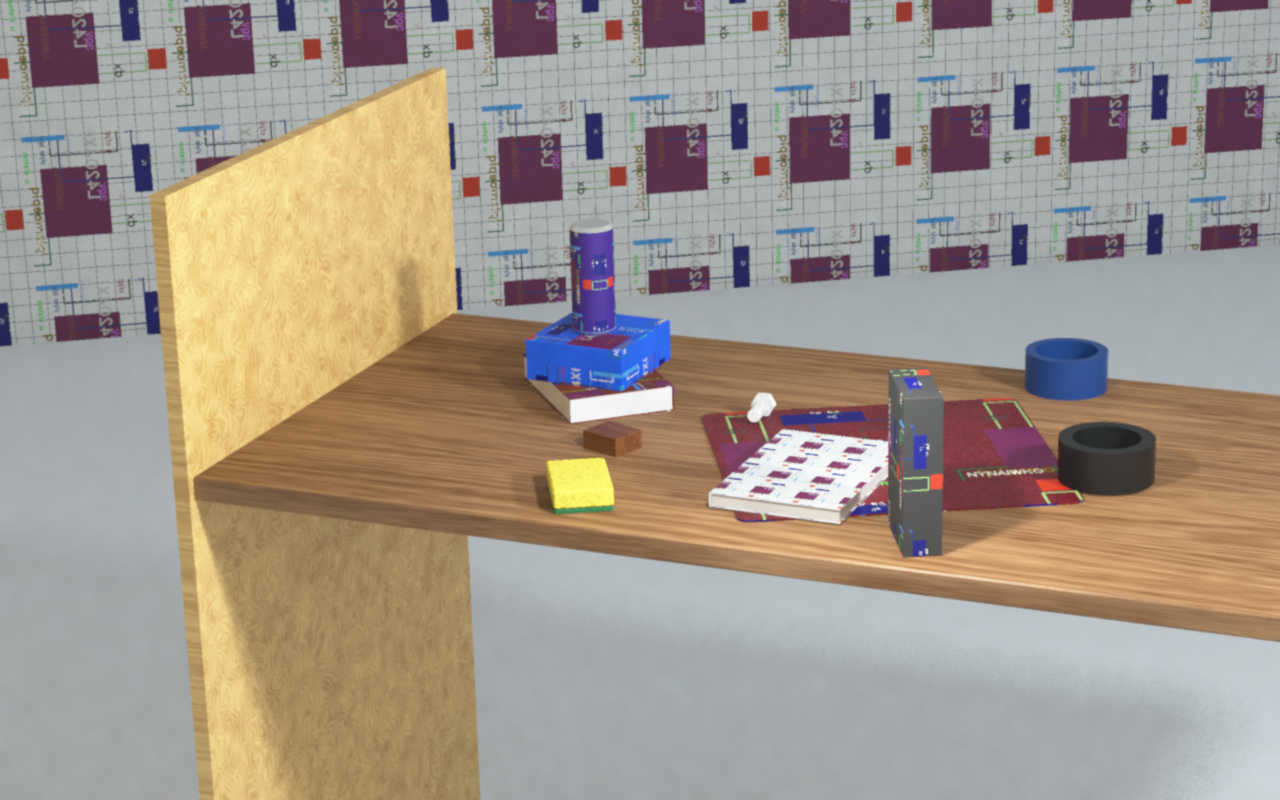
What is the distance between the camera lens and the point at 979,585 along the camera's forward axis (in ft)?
9.45

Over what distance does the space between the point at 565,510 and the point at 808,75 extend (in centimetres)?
378.7

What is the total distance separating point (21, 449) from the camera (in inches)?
231.15

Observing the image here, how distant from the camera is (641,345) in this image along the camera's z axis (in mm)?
3411

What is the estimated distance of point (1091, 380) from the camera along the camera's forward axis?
339.7cm

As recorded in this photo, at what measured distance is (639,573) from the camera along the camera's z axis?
5.14 metres

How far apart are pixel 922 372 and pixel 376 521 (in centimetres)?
63.7

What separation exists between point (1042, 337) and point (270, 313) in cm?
335.9

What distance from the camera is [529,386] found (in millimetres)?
3503

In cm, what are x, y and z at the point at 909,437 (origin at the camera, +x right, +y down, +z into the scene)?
(27.6, 3.8, 289.4)

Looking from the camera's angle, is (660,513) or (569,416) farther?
(569,416)

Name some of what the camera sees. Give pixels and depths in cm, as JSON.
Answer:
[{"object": "box", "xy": [598, 353], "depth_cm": 337.4}]

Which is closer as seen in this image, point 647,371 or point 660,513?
point 660,513

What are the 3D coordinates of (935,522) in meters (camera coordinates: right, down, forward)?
(0.306, 0.127, 2.926)

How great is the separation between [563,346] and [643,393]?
0.366 ft

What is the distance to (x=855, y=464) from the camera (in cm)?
315.2

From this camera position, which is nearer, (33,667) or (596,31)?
(33,667)

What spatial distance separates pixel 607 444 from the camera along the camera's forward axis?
10.670ft
